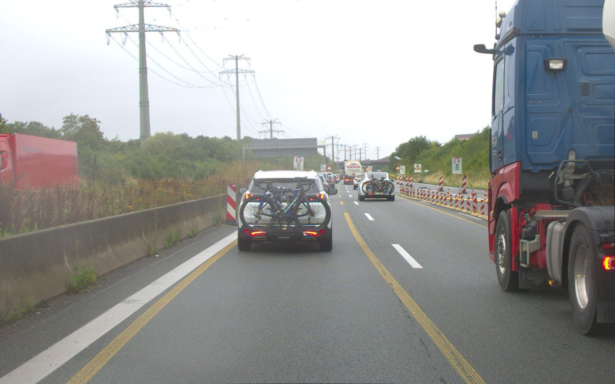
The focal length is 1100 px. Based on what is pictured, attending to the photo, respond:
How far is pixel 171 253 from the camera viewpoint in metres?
20.4

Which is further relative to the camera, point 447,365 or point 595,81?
point 595,81

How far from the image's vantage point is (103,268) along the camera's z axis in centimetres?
1466

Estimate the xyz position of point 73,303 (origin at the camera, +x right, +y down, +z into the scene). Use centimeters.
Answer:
(-269, 132, 1271)

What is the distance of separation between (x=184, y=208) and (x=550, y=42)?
13.5m

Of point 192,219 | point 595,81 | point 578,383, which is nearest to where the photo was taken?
point 578,383

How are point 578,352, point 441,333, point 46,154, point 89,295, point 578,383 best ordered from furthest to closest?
point 46,154, point 89,295, point 441,333, point 578,352, point 578,383

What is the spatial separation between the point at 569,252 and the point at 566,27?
304 cm

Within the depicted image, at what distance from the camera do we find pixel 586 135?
12.6 m

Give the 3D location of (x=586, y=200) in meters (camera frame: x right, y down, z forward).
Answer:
(3.23, 0.14, 12.57)

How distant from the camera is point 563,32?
12634mm

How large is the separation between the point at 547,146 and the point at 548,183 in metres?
0.44

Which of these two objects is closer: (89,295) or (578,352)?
(578,352)

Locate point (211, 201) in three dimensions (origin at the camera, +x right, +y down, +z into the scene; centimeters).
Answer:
(-254, 37, 2970)

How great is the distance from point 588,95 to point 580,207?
1.28 m

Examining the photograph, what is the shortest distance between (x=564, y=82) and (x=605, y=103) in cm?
54

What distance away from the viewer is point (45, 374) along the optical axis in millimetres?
8243

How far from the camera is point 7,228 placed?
1200 cm

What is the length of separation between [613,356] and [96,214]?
32.3 ft

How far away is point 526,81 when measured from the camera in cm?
1292

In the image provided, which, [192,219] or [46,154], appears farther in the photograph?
[46,154]

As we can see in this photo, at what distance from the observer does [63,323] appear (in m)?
11.2

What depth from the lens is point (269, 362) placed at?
887cm
